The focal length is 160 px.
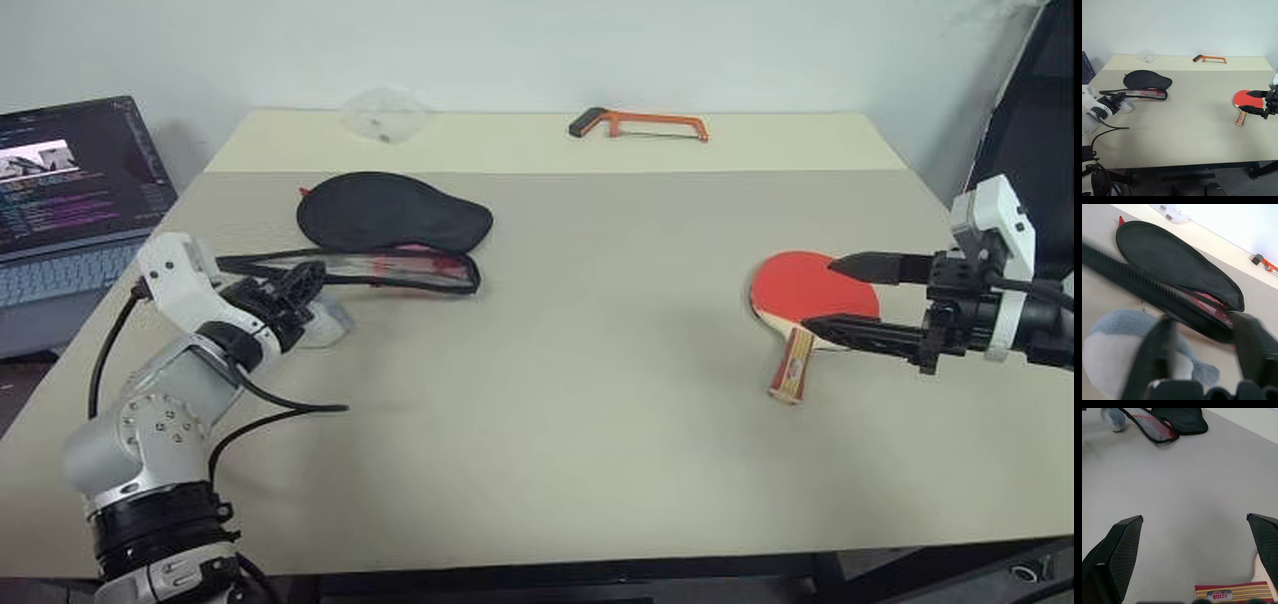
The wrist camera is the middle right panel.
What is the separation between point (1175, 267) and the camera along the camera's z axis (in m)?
0.322

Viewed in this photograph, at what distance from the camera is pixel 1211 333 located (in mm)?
97

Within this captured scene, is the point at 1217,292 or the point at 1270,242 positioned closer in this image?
the point at 1217,292

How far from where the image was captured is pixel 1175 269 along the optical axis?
317 millimetres

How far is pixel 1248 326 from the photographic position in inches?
3.08

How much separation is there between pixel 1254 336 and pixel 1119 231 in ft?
1.007

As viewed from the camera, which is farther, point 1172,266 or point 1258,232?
point 1258,232

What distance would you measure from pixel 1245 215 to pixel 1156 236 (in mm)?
404

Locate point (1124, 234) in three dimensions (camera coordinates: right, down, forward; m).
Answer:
(-0.103, -0.125, 0.306)

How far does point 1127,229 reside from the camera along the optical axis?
31.8cm

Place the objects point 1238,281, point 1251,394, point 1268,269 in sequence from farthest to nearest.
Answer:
point 1268,269, point 1238,281, point 1251,394

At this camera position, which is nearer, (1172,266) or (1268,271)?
(1172,266)

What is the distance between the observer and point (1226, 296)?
339 mm

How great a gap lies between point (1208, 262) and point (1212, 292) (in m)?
0.089

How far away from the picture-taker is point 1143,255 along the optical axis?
29.7 cm

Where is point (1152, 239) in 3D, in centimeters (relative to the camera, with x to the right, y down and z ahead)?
(-5.6, -13.1, 34.0)

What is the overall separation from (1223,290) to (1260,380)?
28.6cm

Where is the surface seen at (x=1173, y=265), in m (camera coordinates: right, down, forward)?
(-0.012, -0.073, 0.322)

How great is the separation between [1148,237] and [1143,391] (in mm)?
324

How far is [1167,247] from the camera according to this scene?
35.0cm

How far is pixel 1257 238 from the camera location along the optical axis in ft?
2.048

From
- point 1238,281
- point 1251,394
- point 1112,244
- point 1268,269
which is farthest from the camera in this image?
point 1268,269

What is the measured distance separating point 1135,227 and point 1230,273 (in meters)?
0.247
